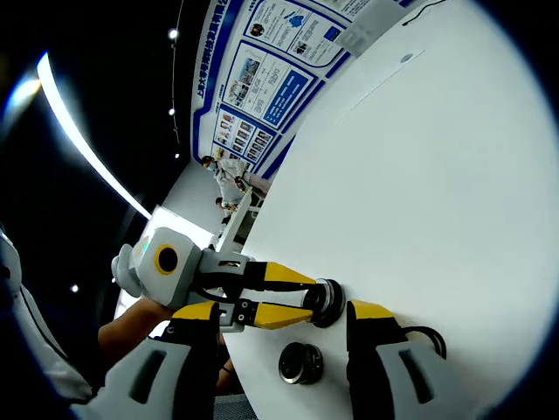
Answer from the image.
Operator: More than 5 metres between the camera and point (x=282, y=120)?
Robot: no
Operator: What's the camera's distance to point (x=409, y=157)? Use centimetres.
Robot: 14.2 centimetres
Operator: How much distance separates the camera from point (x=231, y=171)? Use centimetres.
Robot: 236.5 centimetres
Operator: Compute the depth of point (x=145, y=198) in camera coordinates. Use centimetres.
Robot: 315.1 centimetres
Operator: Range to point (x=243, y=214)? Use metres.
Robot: 2.003 metres
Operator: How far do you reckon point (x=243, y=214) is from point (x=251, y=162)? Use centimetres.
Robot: 200.3 centimetres
